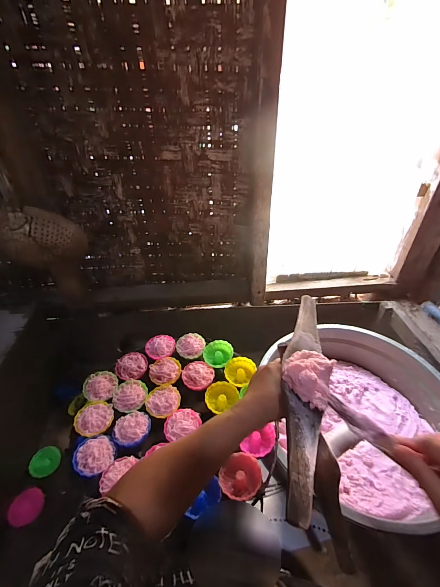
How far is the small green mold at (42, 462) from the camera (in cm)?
63.1
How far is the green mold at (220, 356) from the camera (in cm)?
60.1
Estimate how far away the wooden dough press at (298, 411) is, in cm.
34.2
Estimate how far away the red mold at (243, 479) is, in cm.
42.5
